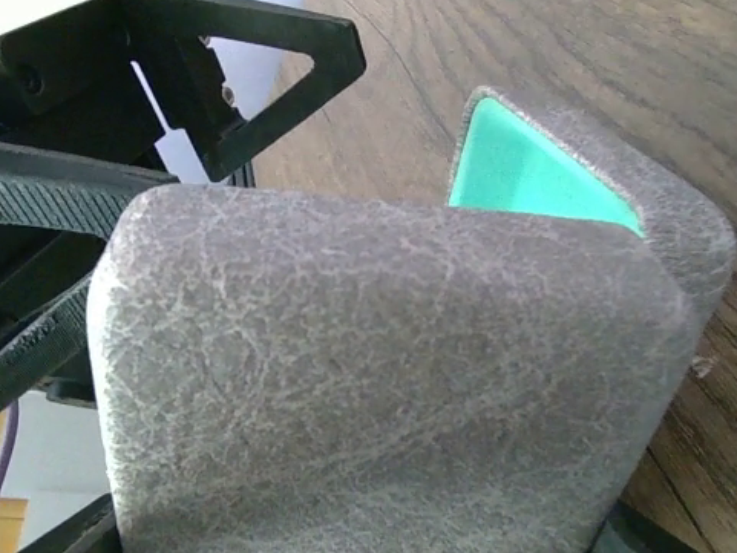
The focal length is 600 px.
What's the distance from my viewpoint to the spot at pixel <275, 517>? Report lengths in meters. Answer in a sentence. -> The spot at pixel <275, 517> appears at a camera distance of 0.076 meters.
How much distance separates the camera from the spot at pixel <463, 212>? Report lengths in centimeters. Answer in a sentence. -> The spot at pixel <463, 212> appears at a camera distance of 7.0 centimeters.
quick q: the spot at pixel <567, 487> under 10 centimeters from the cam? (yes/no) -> Yes
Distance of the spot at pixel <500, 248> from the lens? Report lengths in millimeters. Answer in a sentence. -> The camera sees the spot at pixel <500, 248> at a depth of 66 millimeters.
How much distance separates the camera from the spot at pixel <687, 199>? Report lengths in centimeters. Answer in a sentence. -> Relative to the camera, the spot at pixel <687, 199> sits at a depth of 7.6 centimeters.
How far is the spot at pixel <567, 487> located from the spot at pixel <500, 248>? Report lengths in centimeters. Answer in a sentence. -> The 3D distance between the spot at pixel <567, 487> and the spot at pixel <500, 248> comes to 3.5 centimeters.
